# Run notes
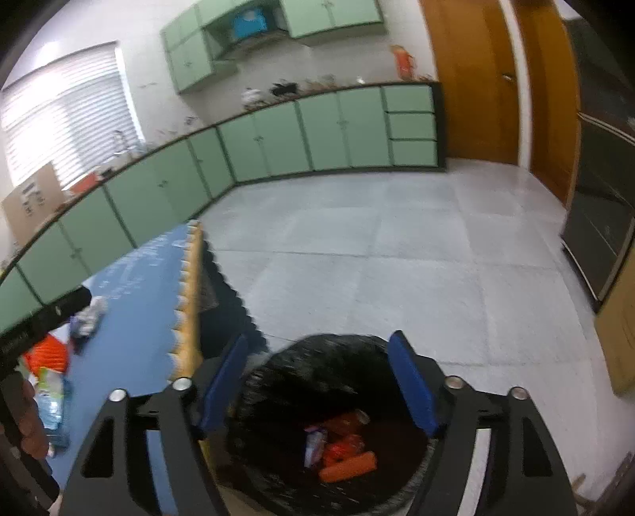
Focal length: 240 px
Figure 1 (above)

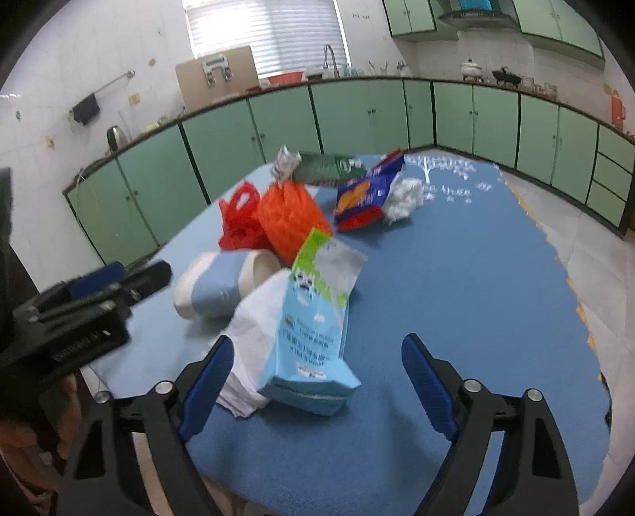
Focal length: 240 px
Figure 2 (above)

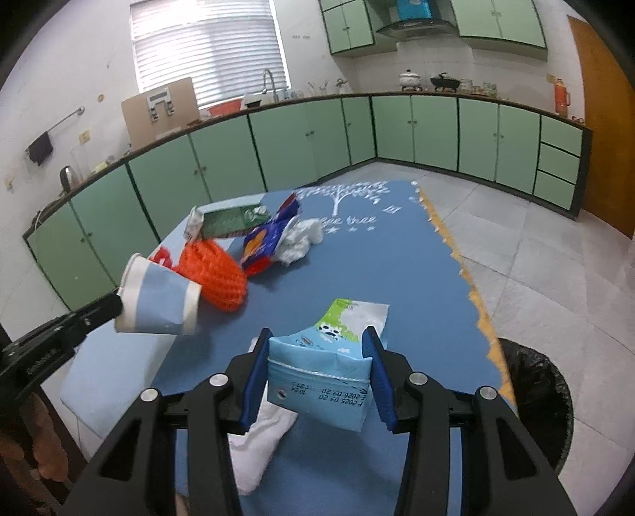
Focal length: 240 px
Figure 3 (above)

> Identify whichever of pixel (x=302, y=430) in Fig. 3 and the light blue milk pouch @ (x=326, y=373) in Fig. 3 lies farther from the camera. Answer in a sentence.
Of the pair pixel (x=302, y=430) in Fig. 3 and the light blue milk pouch @ (x=326, y=373) in Fig. 3, the one farther out is pixel (x=302, y=430) in Fig. 3.
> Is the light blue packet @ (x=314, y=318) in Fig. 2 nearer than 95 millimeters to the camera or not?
No.
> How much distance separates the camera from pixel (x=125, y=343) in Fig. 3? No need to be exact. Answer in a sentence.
Judging by eye, pixel (x=125, y=343) in Fig. 3 is 242 millimeters from the camera.
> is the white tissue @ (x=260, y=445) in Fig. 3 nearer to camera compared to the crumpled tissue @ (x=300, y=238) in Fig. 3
Yes.
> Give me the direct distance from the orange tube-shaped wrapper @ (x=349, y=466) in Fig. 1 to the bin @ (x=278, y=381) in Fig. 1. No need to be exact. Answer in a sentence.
distance from the orange tube-shaped wrapper @ (x=349, y=466) in Fig. 1 to the bin @ (x=278, y=381) in Fig. 1 is roughly 260 millimeters
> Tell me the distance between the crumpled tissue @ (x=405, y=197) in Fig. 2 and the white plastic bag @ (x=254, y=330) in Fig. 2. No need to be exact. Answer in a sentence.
As the crow flies, the crumpled tissue @ (x=405, y=197) in Fig. 2 to the white plastic bag @ (x=254, y=330) in Fig. 2 is 210 millimeters.
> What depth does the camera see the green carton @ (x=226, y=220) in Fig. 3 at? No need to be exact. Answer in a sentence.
The green carton @ (x=226, y=220) in Fig. 3 has a depth from the camera of 314 millimeters.
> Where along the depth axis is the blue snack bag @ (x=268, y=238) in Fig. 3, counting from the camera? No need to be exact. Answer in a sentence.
The camera sees the blue snack bag @ (x=268, y=238) in Fig. 3 at a depth of 284 millimeters.
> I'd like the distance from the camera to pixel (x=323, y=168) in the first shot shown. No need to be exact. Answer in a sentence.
Pixel (x=323, y=168) in the first shot shown sits 2091 millimeters from the camera.
